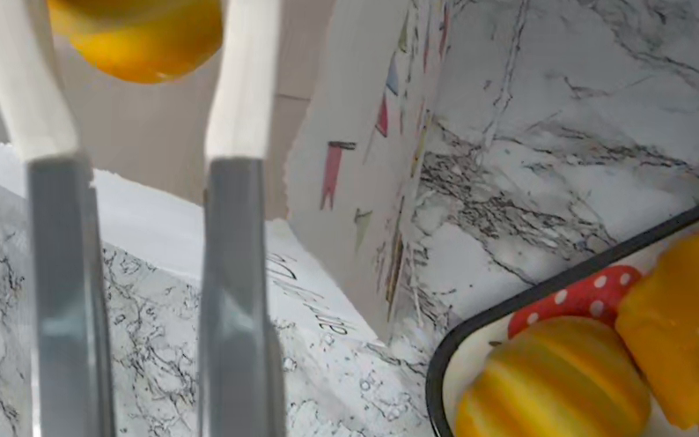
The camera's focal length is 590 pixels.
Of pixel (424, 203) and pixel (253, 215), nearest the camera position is pixel (253, 215).
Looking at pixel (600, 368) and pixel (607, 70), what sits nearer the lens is pixel (600, 368).
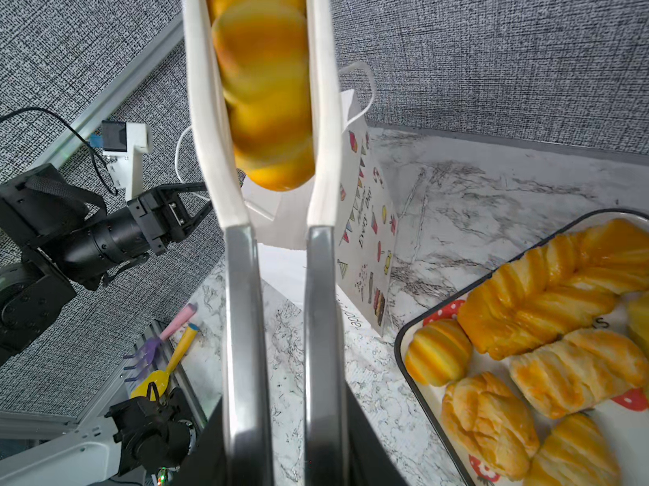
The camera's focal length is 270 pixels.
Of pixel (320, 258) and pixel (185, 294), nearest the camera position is pixel (320, 258).
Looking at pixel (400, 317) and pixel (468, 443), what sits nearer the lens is pixel (468, 443).
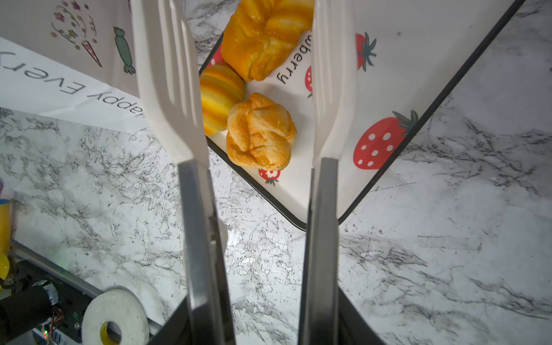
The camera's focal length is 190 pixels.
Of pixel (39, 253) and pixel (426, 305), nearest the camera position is pixel (426, 305).
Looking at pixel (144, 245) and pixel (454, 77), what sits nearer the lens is pixel (454, 77).
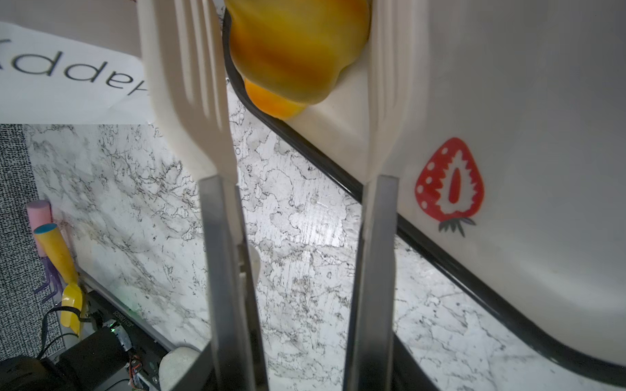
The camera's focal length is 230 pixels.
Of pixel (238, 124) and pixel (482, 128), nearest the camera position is pixel (482, 128).
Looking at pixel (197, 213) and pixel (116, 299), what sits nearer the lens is pixel (197, 213).
